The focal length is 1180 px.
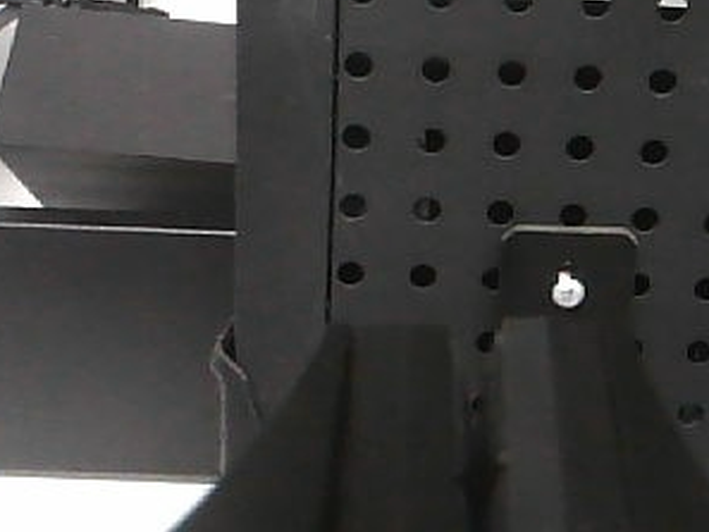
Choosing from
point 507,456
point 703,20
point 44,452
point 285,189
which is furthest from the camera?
point 44,452

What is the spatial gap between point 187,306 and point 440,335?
199 millimetres

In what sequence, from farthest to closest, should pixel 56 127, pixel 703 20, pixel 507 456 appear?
pixel 56 127 → pixel 703 20 → pixel 507 456

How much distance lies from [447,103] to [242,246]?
0.054 m

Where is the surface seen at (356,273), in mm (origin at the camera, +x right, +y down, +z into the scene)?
(1, 2, 265)

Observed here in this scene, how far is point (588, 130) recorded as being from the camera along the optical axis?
0.241m

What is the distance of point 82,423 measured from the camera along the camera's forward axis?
1.044 ft

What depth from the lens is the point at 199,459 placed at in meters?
0.322

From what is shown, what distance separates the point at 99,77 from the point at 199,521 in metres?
0.237

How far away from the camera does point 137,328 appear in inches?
11.99

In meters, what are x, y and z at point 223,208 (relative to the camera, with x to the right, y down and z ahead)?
(-0.034, -0.015, 0.313)

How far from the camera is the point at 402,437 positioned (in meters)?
0.093

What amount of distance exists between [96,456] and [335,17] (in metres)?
0.146

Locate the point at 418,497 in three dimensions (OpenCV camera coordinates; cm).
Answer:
(0.5, 1.6, 8.6)

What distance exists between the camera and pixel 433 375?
0.101 m

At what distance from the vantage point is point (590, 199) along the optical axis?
0.248 m

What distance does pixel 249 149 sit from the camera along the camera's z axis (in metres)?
0.247

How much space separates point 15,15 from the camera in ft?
1.540

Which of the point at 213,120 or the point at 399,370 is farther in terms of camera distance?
the point at 213,120

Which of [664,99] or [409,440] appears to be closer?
[409,440]

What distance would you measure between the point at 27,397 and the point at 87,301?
3.2cm

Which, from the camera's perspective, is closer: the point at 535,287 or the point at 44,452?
the point at 535,287
